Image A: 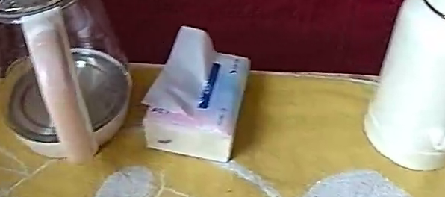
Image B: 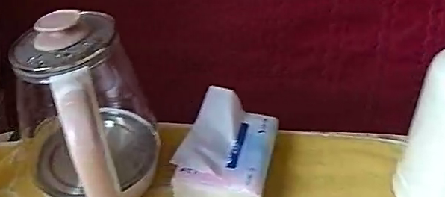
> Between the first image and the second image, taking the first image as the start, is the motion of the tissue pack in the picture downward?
yes
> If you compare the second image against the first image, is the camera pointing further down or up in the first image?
down
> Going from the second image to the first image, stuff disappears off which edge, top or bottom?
top
